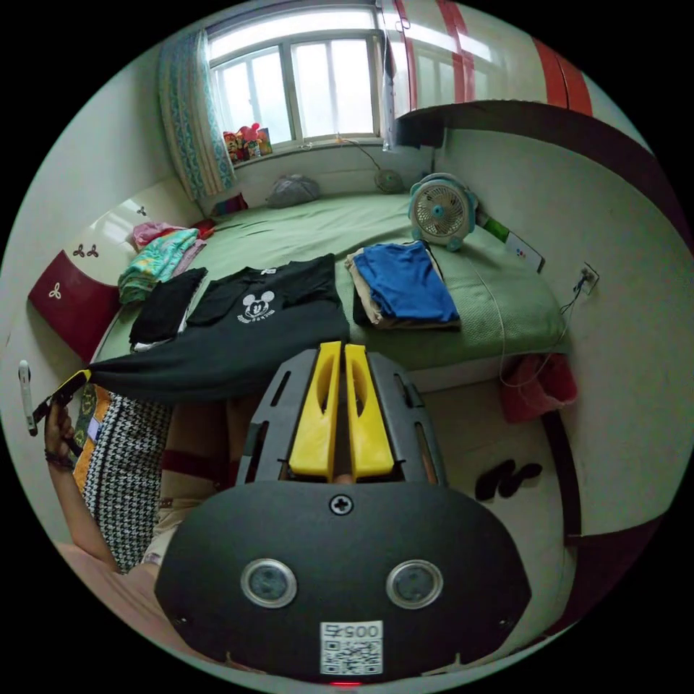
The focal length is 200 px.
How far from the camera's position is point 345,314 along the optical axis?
1.993 ft

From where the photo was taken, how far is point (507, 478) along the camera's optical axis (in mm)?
692

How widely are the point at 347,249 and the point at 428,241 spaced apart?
0.394 metres

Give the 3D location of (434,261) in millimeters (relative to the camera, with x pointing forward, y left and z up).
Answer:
(643, -314, 323)

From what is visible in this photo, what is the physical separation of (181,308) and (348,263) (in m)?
0.716

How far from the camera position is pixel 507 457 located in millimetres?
766

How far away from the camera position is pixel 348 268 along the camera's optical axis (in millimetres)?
723

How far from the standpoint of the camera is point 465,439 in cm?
86.1

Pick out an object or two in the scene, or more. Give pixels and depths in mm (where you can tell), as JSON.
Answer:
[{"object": "small fan", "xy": [441, 206], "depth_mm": 690}, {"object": "black t-shirt", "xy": [246, 340]}]

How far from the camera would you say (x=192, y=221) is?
141.0 centimetres

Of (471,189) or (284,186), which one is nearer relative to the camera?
(471,189)

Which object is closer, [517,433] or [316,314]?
[316,314]

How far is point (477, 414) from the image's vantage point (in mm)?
921

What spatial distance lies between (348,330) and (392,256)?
0.321 meters

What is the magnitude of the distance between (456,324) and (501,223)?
1100 mm

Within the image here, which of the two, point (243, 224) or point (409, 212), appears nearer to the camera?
point (409, 212)

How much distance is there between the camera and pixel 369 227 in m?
0.985

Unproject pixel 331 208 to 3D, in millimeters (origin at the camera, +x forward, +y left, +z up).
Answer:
(1297, 101, 1066)
